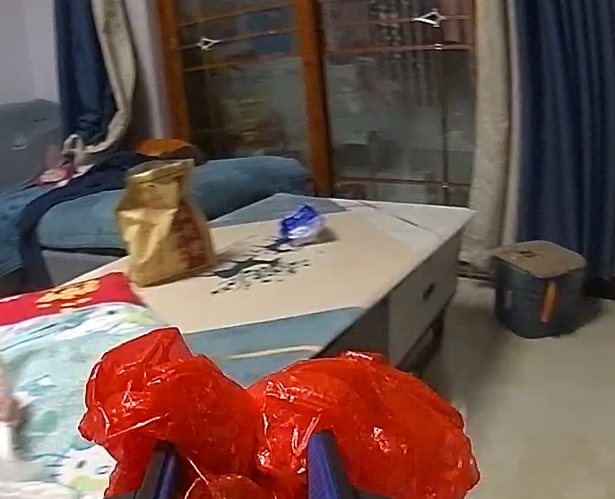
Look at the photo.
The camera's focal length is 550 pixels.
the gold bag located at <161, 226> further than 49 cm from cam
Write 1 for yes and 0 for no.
1
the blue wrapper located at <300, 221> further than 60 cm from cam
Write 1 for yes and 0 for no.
1
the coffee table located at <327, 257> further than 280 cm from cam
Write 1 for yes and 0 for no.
0
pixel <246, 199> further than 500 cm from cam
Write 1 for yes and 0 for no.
0
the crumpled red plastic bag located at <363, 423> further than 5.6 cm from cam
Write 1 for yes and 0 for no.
1
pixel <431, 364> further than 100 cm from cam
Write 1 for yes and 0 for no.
1
